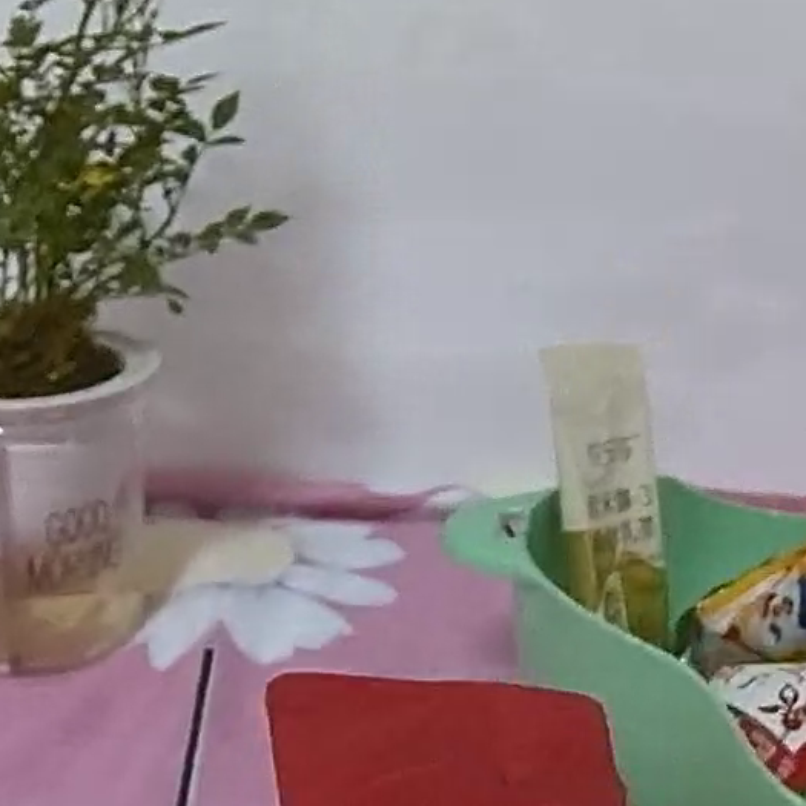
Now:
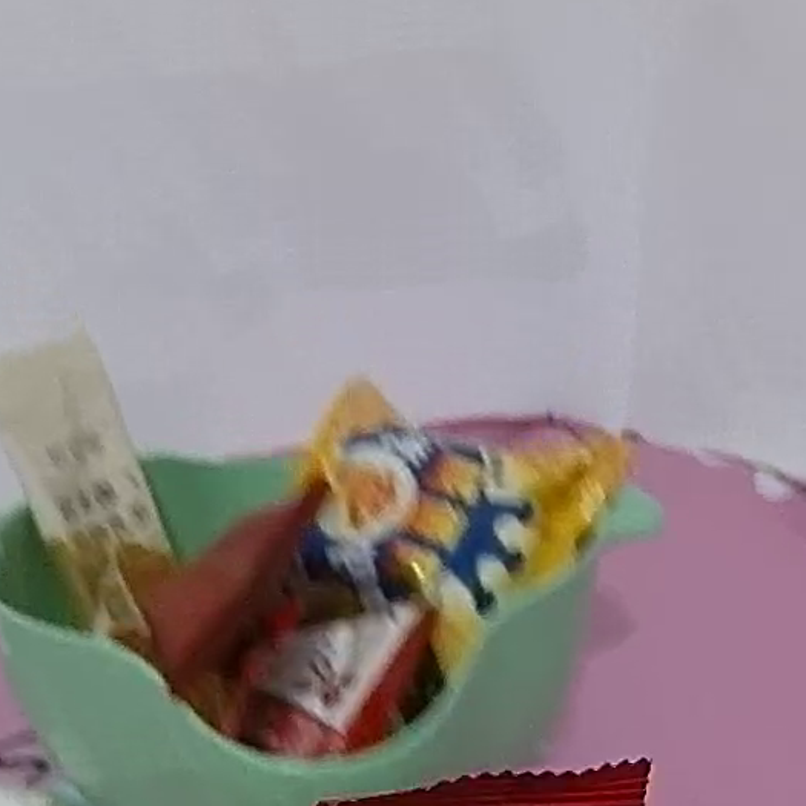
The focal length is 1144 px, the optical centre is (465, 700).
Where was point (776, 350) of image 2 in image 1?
out of view
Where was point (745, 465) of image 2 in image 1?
out of view
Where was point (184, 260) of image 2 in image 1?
[683, 288]
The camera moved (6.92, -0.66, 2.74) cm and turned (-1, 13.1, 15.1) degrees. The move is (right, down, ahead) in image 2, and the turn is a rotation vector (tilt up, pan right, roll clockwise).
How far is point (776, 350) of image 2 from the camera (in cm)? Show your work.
Same point in image 1: out of view, so can't triangulate
Estimated depth ≈ 64.5 cm
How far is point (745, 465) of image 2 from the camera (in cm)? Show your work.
Same point in image 1: out of view, so can't triangulate
Estimated depth ≈ 66.5 cm
